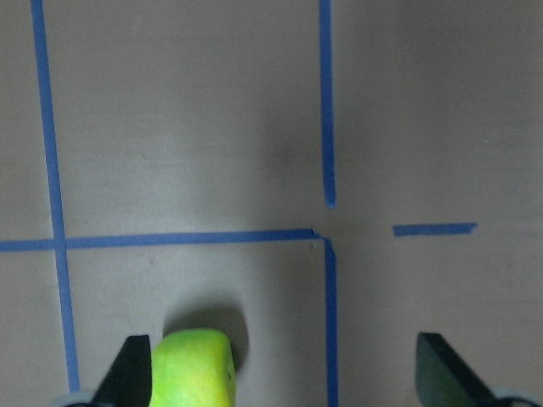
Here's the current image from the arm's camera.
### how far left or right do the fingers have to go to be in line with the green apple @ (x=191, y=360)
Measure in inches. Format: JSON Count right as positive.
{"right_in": -2.3}

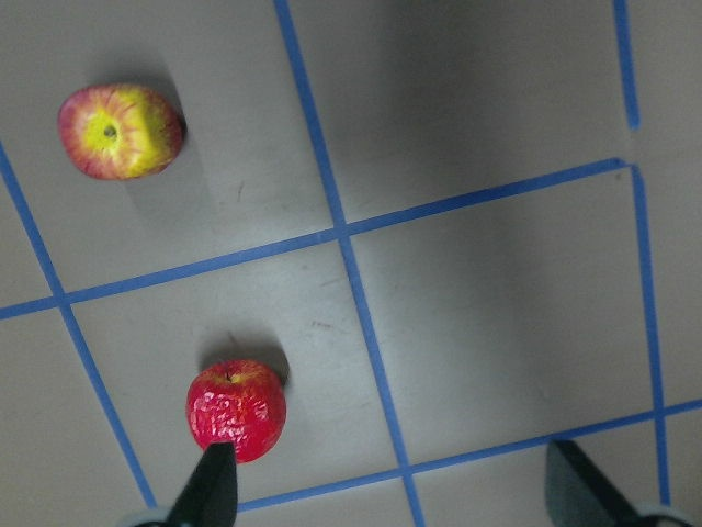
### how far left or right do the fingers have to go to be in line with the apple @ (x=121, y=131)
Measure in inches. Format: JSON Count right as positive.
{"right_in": -6.3}

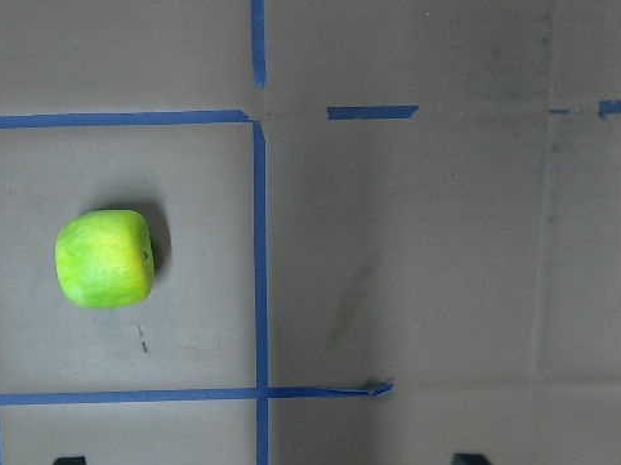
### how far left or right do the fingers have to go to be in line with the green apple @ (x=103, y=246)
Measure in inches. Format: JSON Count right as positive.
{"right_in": -4.0}

